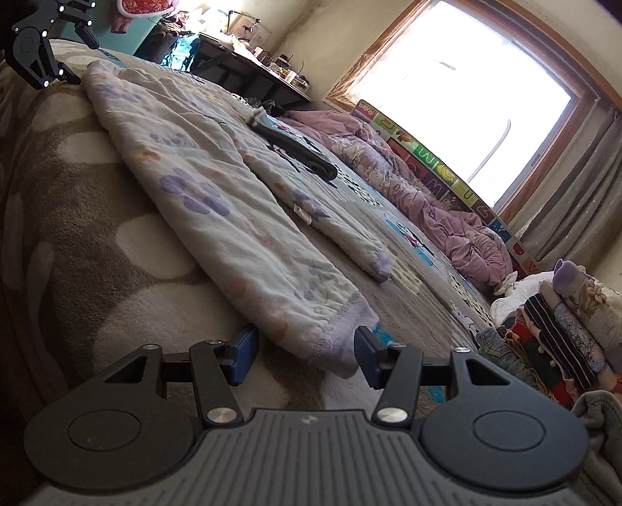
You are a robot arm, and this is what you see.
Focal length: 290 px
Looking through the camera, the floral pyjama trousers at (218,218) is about 0.6ft away.
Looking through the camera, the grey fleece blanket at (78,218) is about 0.4ft away.
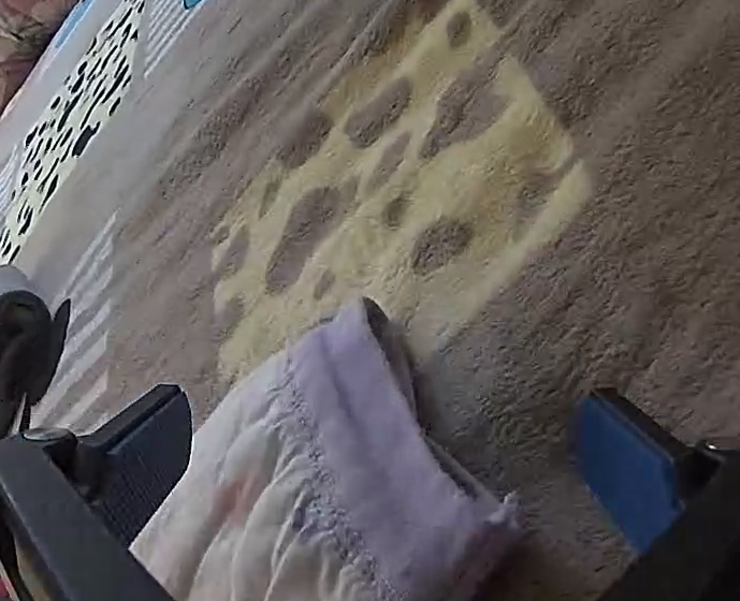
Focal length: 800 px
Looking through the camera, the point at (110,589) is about 0.2ft away.
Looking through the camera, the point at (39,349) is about 1.4ft away.
